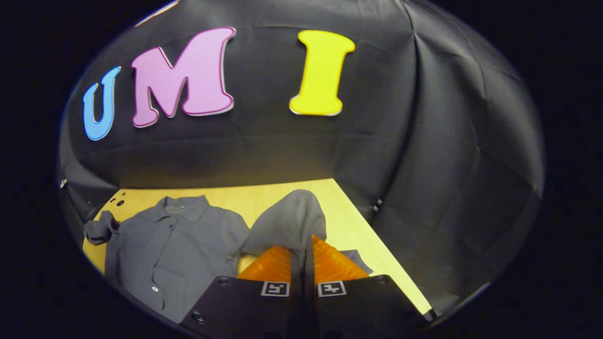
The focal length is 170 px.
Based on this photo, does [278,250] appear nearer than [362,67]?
Yes

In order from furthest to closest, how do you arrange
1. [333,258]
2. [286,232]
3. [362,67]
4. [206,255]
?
1. [362,67]
2. [206,255]
3. [286,232]
4. [333,258]

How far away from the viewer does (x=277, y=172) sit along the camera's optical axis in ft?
1.923

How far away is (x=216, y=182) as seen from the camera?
55.1 centimetres

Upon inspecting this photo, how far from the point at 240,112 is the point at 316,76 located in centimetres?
24.0

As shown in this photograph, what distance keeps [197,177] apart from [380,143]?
692mm

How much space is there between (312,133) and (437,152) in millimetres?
432

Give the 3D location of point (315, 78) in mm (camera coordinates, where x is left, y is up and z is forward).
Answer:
(-40, 284, 393)

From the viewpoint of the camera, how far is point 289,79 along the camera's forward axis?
0.380m

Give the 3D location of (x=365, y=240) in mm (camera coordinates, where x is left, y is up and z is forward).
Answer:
(-157, -199, 352)

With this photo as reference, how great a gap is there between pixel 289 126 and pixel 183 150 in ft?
1.165

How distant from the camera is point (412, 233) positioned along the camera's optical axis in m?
0.483

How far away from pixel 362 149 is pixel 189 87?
615 mm

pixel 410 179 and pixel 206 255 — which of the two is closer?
pixel 206 255

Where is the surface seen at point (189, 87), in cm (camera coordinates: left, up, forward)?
(30.1, 25.0, 31.3)

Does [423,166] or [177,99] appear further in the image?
[423,166]

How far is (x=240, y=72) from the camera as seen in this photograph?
0.336 meters

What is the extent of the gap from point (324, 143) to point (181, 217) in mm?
548

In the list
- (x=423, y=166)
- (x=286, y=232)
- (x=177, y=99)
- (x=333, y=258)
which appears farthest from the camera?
(x=423, y=166)

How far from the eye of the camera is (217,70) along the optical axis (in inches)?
12.25

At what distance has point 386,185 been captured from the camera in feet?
2.055

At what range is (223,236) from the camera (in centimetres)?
36.1

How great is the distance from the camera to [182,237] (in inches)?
12.32
